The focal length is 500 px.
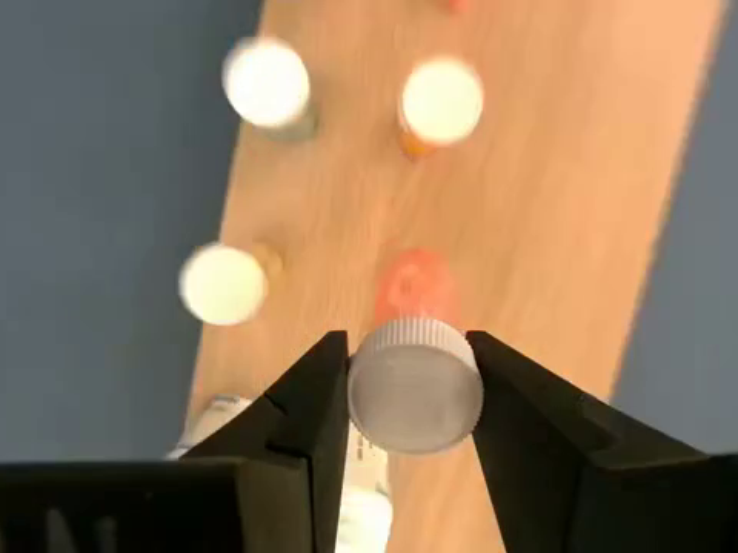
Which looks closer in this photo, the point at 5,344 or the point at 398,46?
the point at 398,46

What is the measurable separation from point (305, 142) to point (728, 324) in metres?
0.252

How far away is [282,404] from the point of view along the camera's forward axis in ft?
0.237

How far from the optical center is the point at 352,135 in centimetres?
22.0

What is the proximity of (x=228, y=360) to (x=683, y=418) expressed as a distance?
0.254 metres

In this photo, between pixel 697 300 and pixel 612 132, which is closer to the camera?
pixel 612 132

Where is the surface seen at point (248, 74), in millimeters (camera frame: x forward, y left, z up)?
(159, 38, 64)

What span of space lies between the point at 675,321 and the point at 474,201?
0.484 ft

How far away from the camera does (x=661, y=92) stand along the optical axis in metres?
0.220

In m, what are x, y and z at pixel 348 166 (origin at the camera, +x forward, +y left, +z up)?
(0.222, 0.009, 0.049)

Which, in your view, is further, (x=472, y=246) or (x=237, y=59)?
(x=472, y=246)

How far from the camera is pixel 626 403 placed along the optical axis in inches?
11.13

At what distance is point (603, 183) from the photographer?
0.735ft

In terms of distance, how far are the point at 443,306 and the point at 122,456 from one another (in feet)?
0.651

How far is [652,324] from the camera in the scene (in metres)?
0.278

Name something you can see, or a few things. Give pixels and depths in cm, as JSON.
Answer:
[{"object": "white-capped bottle", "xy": [412, 386], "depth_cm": 8.9}]

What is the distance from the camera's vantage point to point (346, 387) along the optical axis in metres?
0.086

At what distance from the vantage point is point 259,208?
0.223 meters
